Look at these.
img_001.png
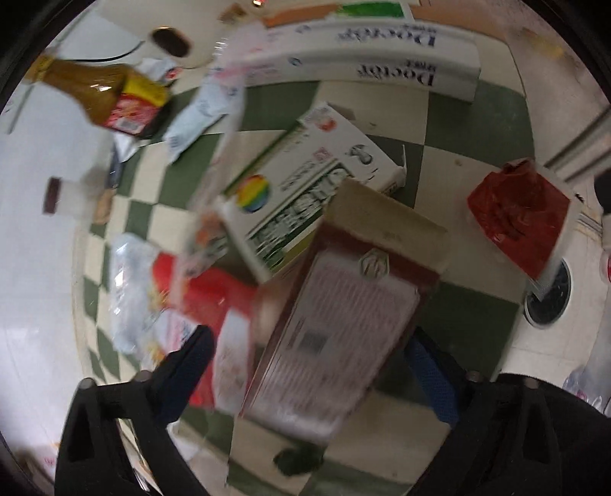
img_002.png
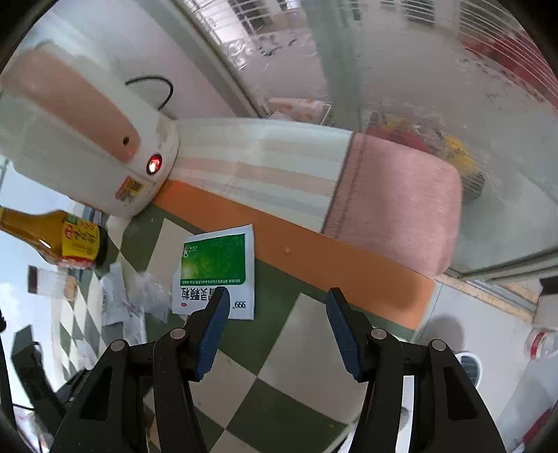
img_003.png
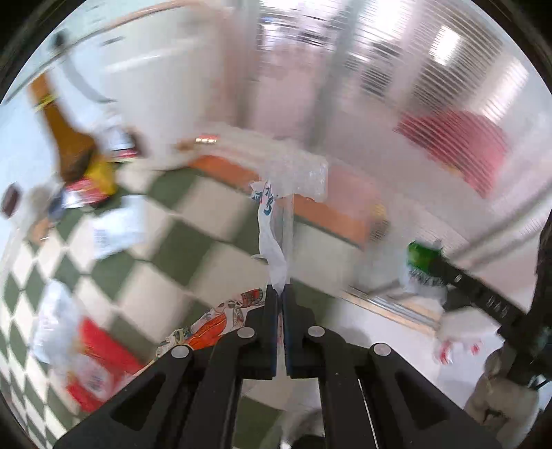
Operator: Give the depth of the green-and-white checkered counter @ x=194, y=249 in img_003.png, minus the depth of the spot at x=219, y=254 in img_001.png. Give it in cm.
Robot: 9.7 centimetres
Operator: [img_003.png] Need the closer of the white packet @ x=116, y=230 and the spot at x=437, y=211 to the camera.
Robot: The white packet @ x=116, y=230
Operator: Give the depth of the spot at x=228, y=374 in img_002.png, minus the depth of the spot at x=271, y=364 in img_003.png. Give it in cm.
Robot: 7.1 centimetres
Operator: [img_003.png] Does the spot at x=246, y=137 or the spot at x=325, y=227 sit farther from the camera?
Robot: The spot at x=246, y=137
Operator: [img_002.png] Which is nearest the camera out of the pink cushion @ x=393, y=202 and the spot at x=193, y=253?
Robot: The pink cushion @ x=393, y=202
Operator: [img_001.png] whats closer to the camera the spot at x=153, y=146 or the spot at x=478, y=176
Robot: The spot at x=478, y=176
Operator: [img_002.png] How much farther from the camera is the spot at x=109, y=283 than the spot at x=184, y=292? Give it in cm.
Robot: ~5.5 centimetres
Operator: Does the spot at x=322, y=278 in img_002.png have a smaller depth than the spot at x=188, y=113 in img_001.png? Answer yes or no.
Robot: Yes
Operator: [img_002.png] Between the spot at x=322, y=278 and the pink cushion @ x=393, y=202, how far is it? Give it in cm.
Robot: ~6.8 centimetres
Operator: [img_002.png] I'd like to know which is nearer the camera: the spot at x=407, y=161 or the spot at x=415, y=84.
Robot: The spot at x=407, y=161
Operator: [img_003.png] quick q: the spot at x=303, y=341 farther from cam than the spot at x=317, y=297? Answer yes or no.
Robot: No
